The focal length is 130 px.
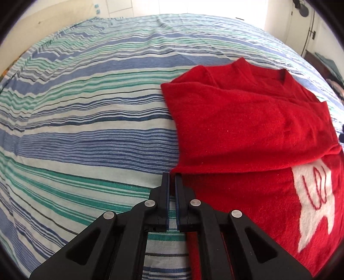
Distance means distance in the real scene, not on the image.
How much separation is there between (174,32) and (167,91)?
14.34 inches

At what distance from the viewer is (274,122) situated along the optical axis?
11.8 cm

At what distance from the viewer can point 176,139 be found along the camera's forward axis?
134 millimetres

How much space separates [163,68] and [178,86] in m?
0.08

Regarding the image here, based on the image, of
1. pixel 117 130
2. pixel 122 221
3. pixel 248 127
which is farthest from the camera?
pixel 117 130

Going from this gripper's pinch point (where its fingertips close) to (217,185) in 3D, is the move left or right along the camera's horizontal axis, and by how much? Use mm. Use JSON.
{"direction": "right", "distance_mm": 39}

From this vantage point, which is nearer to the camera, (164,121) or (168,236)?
(168,236)

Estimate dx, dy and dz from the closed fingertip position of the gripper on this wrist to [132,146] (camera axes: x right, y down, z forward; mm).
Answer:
(-39, -31, 1)

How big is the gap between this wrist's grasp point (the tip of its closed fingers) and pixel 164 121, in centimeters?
6.0

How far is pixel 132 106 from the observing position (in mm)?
164

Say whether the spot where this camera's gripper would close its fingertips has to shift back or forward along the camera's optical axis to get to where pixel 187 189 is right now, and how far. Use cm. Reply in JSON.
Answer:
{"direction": "back", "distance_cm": 3.9}

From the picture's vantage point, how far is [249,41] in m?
0.33

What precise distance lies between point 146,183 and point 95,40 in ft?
2.17

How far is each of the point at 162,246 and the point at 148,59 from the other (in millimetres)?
295

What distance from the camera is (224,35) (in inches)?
13.45

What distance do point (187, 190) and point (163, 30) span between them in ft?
1.81

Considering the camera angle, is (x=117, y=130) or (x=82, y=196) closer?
(x=82, y=196)

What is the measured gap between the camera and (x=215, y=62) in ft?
0.71

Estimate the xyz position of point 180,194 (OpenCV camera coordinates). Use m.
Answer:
(0.007, 0.036, 0.086)

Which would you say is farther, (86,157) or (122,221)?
(86,157)

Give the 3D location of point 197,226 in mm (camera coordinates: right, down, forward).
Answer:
(15, 47, 63)

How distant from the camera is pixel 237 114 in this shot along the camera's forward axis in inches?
4.99

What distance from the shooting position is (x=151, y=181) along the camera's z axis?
110 millimetres

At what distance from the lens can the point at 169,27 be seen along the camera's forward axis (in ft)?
1.36

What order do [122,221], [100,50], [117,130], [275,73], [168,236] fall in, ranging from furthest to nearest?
1. [100,50]
2. [275,73]
3. [117,130]
4. [168,236]
5. [122,221]

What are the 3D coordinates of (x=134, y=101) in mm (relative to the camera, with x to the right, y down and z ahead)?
(-49, -55, 170)
